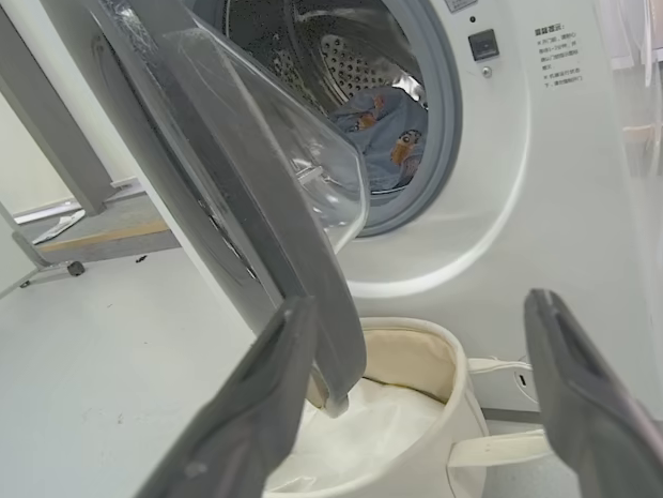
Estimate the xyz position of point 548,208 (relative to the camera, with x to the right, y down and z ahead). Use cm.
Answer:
(19.8, -3.7, 46.0)

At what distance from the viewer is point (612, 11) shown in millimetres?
384

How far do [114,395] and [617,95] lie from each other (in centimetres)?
120.5

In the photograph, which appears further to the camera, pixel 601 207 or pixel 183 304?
pixel 183 304

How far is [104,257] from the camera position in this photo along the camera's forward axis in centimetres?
220.2

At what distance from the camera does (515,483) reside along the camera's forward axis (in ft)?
1.97

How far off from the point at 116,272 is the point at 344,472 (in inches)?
63.86

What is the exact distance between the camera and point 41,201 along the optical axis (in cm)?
248.5

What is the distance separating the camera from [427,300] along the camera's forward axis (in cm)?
61.0

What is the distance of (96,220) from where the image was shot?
7.632 ft

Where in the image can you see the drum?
(318, 33)

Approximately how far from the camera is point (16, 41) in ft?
6.55

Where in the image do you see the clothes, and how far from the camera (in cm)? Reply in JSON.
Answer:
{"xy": [384, 136], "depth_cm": 66.1}

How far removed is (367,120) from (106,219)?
1.85 m

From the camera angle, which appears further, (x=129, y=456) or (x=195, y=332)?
(x=195, y=332)

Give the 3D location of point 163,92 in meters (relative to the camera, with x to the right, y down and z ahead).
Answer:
(-0.076, -0.071, 0.252)

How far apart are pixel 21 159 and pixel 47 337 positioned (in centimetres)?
91.4

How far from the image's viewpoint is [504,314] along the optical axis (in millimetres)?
562

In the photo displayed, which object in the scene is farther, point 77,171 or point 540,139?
point 77,171
